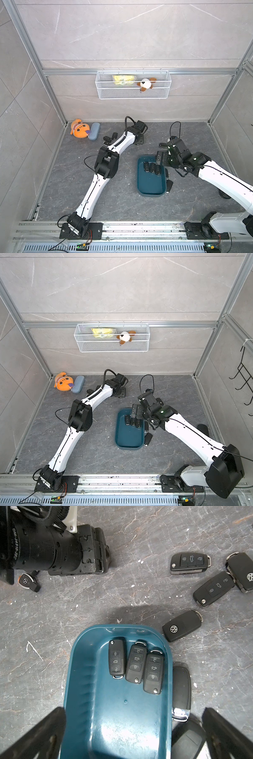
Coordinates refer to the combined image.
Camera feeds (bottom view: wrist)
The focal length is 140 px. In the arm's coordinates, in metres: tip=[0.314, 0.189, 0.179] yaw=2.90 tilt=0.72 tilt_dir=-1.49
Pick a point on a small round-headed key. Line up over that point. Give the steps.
Small round-headed key: at (28, 582)
Going straight down, the gripper lands at: (160, 684)
Error right in the image ~ -0.324 m
Error up in the image ~ 0.217 m
Image right, in the arm's axes = (cos(yaw), sin(yaw)) = (cos(2.90), sin(2.90)) = (-0.971, 0.239)
Image up, in the arm's axes = (-sin(yaw), cos(yaw)) = (-0.239, -0.971)
Move = error right * image right + error up * image up = -0.324 * (-0.971, 0.239) + 0.217 * (-0.239, -0.971) = (0.263, -0.288) m
New position = tip + move = (0.314, 0.189) + (0.263, -0.288) = (0.577, -0.099) m
Distance to move = sqrt(0.263**2 + (-0.288)**2) = 0.390 m
Lined up before the move (within 0.02 m)? 0.390 >= 0.02, so no
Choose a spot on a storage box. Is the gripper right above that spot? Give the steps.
Storage box: at (81, 685)
Going straight down, the gripper lands at: (160, 684)
Error right in the image ~ -0.139 m
Error up in the image ~ -0.005 m
Image right, in the arm's axes = (cos(yaw), sin(yaw)) = (cos(2.90), sin(2.90)) = (-0.971, 0.239)
Image up, in the arm's axes = (-sin(yaw), cos(yaw)) = (-0.239, -0.971)
Move = error right * image right + error up * image up = -0.139 * (-0.971, 0.239) + (-0.005) * (-0.239, -0.971) = (0.136, -0.028) m
New position = tip + move = (0.314, 0.189) + (0.136, -0.028) = (0.450, 0.161) m
Distance to move = sqrt(0.136**2 + (-0.028)**2) = 0.139 m
Lined up (within 0.02 m)? 0.139 >= 0.02, so no
